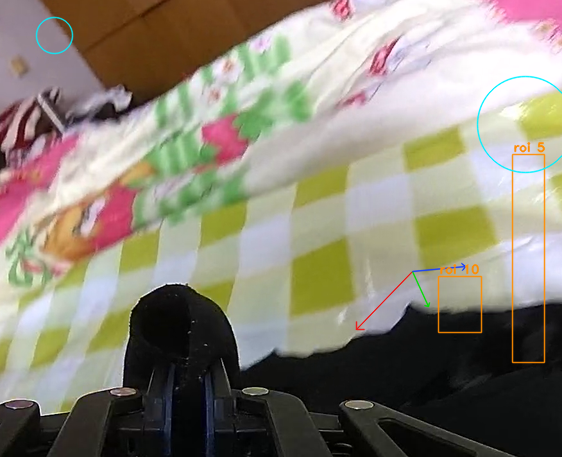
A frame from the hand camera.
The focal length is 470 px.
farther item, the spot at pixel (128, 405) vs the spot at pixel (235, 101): the spot at pixel (235, 101)
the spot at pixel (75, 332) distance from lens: 19.0 in
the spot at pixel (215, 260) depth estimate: 17.9 in
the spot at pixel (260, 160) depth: 20.0 in
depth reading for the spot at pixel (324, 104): 26.2 in
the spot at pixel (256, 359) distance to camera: 13.6 in
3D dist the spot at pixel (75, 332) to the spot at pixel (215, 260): 7.3 in
